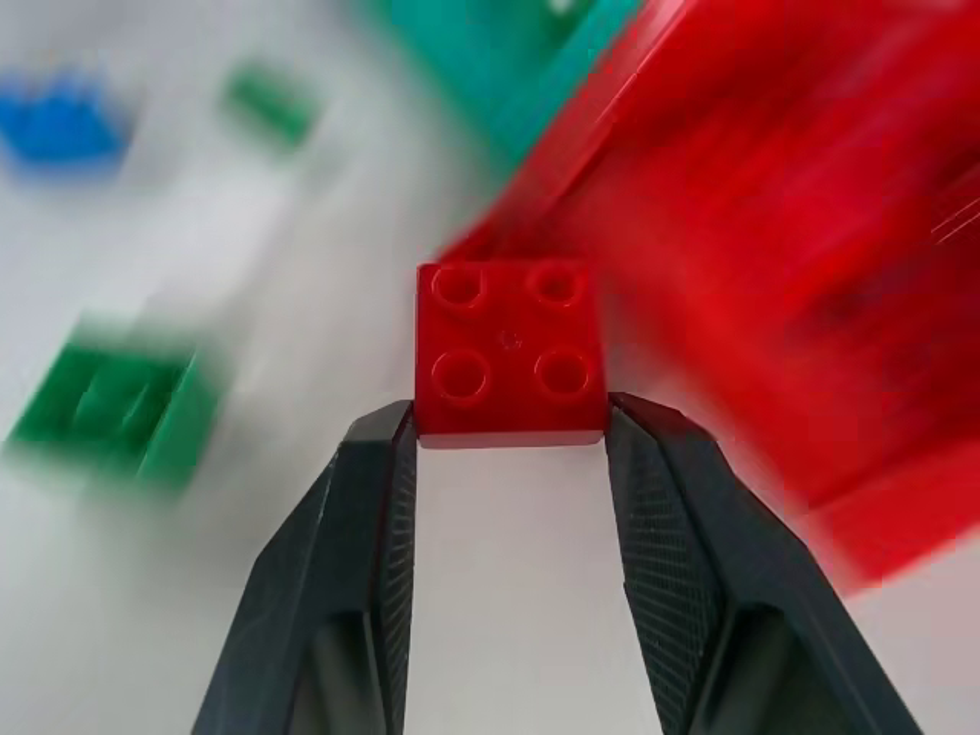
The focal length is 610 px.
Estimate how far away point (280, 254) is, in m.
0.198
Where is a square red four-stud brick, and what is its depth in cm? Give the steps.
Location: (510, 352)
Edge pixels: (511, 259), (511, 446)
Size in pixels = 446 − 259 = 187 px
True size ≈ 3.1 cm
Distance = focal length × true size ÷ size in pixels = 610 × 3.1 ÷ 187 = 10.1 cm
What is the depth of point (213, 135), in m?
0.218
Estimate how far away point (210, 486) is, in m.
0.157
